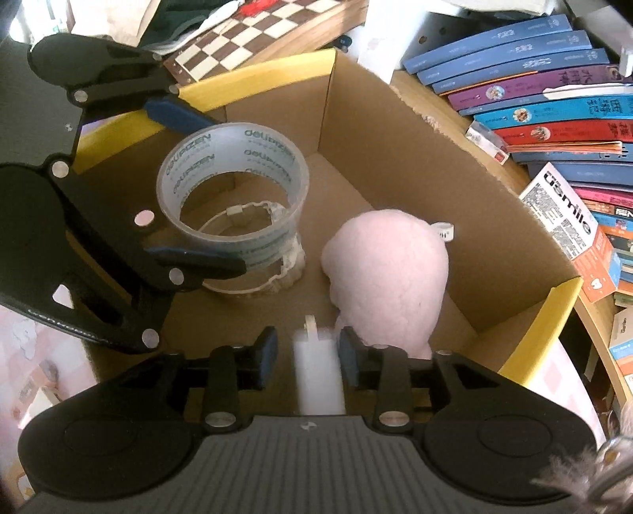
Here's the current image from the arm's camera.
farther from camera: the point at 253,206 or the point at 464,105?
the point at 464,105
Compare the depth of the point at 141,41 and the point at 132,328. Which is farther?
the point at 141,41
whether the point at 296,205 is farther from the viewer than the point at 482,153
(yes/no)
no
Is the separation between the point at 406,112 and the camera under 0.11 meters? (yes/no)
no
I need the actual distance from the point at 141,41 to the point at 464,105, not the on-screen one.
0.421 meters
